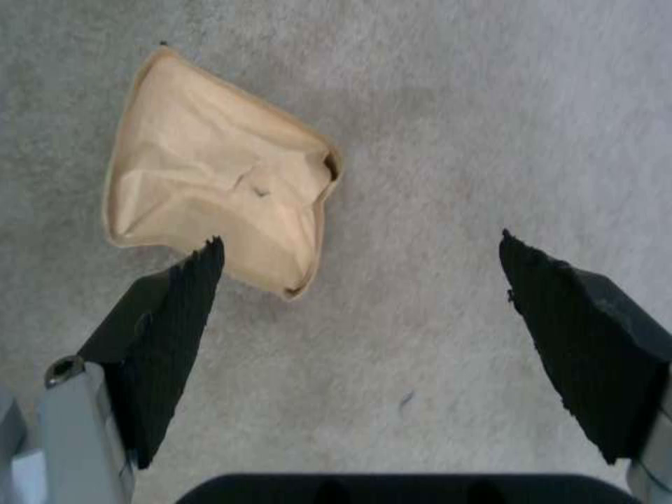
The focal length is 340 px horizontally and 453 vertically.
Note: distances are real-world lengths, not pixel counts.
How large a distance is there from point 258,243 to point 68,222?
0.475 feet

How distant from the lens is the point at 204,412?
0.25m

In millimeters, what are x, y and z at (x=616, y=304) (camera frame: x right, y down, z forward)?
(69, 9, 83)

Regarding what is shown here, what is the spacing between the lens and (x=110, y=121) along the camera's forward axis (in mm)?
250

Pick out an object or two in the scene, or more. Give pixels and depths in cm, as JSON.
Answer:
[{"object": "crumpled brown paper bag", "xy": [221, 203], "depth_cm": 19.8}]

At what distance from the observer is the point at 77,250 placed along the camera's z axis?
9.30 inches

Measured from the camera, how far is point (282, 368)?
0.28 metres

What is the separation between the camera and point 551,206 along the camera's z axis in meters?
0.39

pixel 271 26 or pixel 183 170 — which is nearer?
pixel 183 170

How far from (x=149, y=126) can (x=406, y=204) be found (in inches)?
8.67

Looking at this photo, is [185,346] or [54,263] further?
[54,263]

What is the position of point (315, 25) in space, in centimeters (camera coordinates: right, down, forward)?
(-1.9, -15.7, 31.0)

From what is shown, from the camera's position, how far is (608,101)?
0.44 m

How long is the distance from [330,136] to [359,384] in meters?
0.17

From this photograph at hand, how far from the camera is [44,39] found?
24.1 cm

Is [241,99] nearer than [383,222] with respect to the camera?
Yes

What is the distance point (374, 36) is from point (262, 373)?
0.844ft

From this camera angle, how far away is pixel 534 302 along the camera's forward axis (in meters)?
0.10
